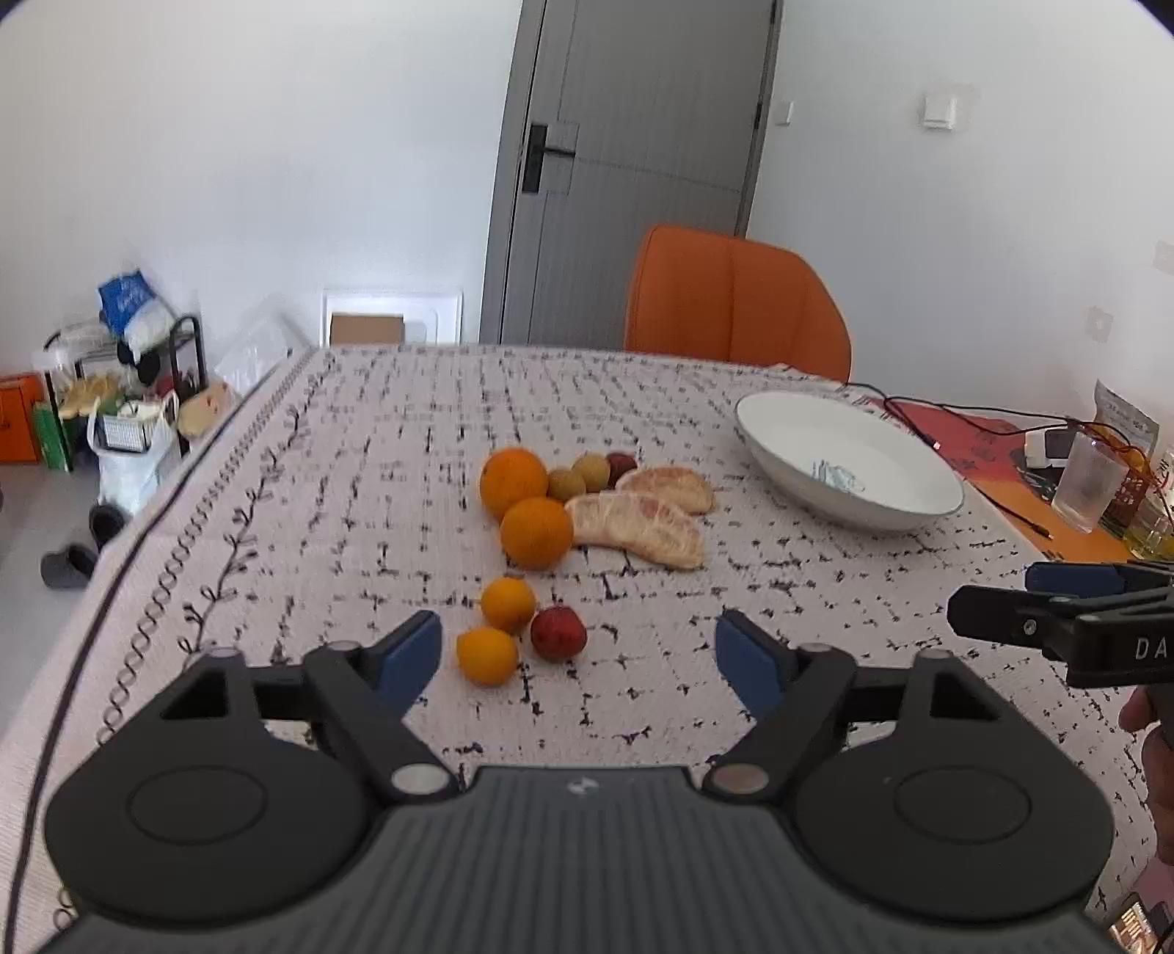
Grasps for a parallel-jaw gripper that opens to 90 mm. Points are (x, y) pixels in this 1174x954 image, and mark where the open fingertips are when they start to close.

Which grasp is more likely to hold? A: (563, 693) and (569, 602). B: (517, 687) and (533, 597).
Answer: A

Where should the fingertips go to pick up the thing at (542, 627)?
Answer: [[556, 600], [566, 694]]

